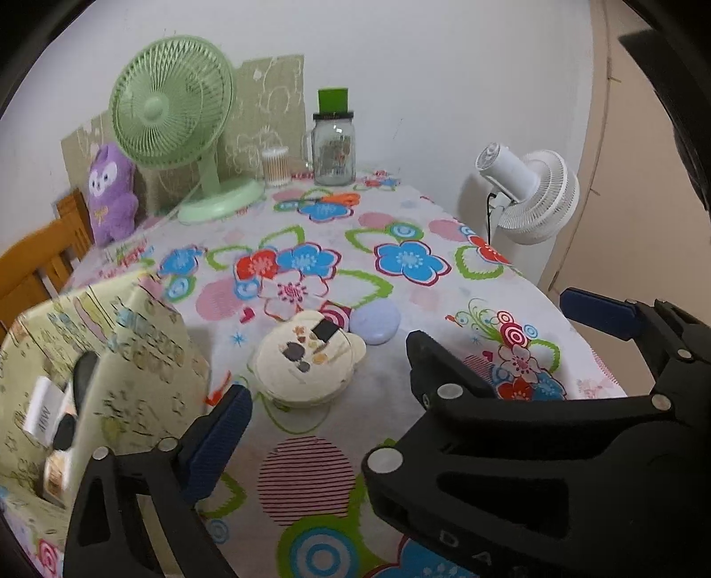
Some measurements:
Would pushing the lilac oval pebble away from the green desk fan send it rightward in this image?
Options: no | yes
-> yes
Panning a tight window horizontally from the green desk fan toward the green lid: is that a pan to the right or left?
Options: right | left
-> right
